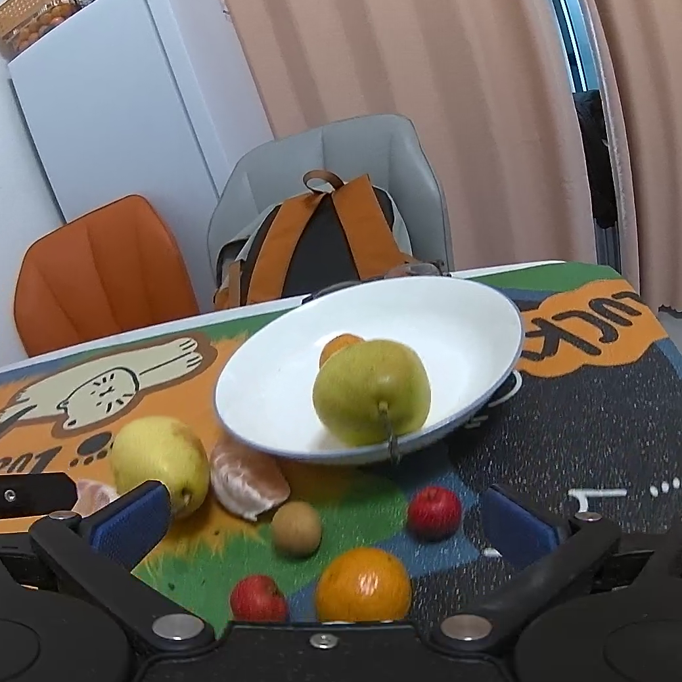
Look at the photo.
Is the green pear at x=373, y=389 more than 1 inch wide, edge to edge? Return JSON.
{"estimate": true}

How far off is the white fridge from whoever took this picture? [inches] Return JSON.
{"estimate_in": 39.5}

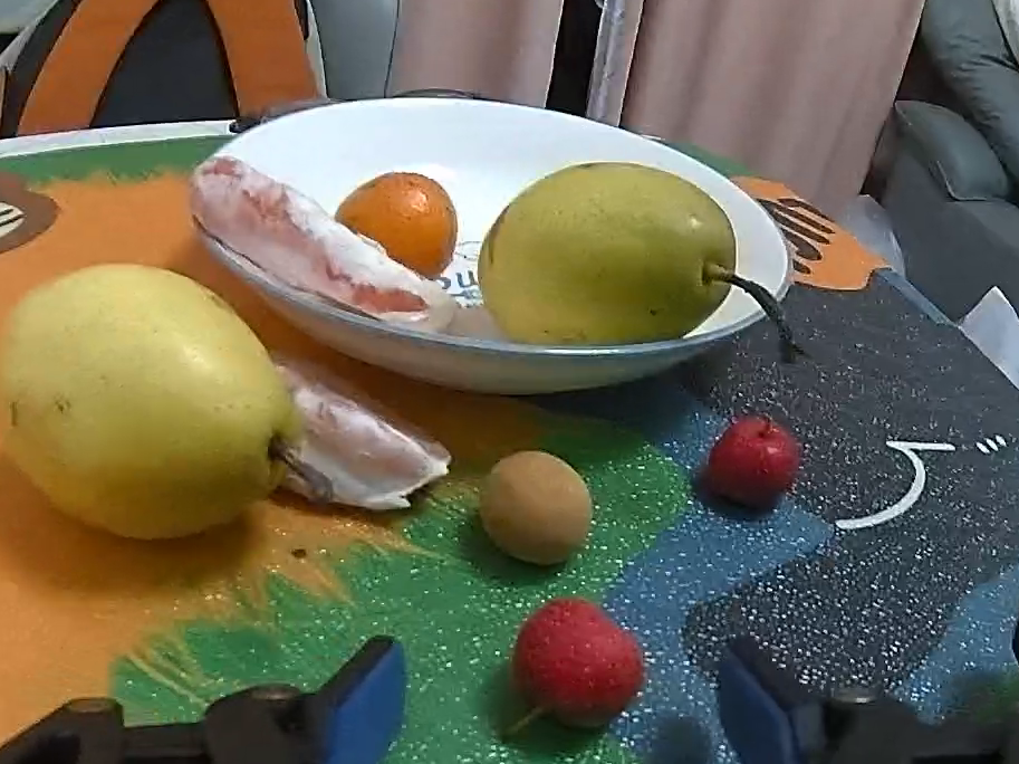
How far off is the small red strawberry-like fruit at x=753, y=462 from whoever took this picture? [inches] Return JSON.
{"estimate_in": 8.7}

